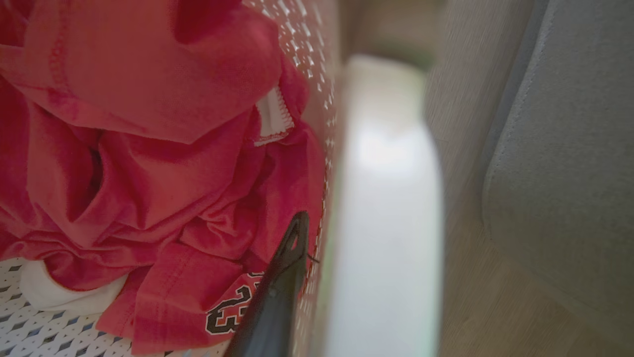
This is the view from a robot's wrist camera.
Question: Tell me how far into the scene the surface at (493, 124) sits, measured from the camera.
Answer: It's 35.2 cm away.

Question: Tell me how far into the scene the surface at (449, 117) sits, measured from the camera.
Answer: It's 35.8 cm away.

Question: Tell me how far into the scene the surface at (452, 121) sits, measured from the camera.
Answer: It's 35.9 cm away.

Question: Tell me how far into the scene the surface at (459, 201) sits, measured from the camera.
Answer: It's 37.2 cm away.

Question: Tell me how far into the scene the surface at (455, 50) sits, measured from the camera.
Answer: It's 34.2 cm away.

Question: Tell me how far into the scene the surface at (446, 88) sits, measured from the camera.
Answer: It's 35.1 cm away.

Question: Along the viewing direction, how far away is the surface at (479, 145)?
Answer: Estimated at 36.0 cm.

Question: Quick check: how far is the surface at (449, 117) from the surface at (479, 145)?
Answer: It comes to 6.1 cm.

